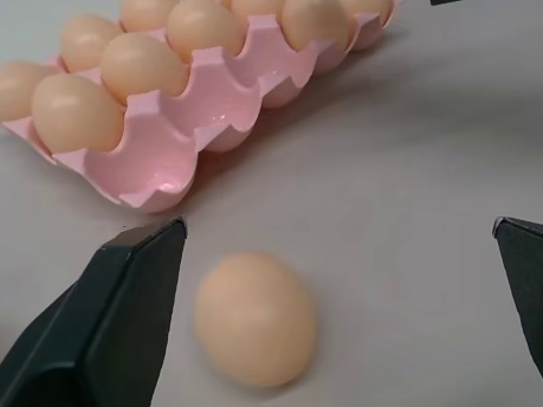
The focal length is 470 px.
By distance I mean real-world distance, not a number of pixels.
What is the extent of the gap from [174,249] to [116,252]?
2.0cm

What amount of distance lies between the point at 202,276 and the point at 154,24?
0.550ft

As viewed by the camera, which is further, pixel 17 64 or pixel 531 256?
pixel 17 64

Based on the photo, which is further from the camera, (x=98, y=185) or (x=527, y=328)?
(x=98, y=185)

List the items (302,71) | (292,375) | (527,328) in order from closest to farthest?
(527,328) < (292,375) < (302,71)

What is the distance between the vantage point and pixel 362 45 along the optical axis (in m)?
0.305

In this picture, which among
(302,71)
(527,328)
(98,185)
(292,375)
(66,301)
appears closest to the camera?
(66,301)

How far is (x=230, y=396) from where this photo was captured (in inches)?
6.20

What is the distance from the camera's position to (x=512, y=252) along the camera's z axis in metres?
0.094

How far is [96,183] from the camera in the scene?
210 millimetres

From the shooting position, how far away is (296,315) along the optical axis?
149mm

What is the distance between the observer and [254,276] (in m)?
0.154

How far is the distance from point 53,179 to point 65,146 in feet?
0.118

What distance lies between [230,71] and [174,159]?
0.190 feet

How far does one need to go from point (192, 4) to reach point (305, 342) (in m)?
0.200

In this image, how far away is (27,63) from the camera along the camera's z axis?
0.248 metres

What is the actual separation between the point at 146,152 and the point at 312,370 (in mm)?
131

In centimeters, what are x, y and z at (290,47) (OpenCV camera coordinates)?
(1.1, -9.1, 27.2)

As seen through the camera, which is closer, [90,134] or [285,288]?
[285,288]

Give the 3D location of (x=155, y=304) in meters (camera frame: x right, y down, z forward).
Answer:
(-0.020, 0.018, 0.082)

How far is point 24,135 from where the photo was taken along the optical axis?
0.231 m

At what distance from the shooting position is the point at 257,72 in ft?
0.876

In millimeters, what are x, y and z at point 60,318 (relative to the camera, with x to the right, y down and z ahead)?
(-29, 16, 65)
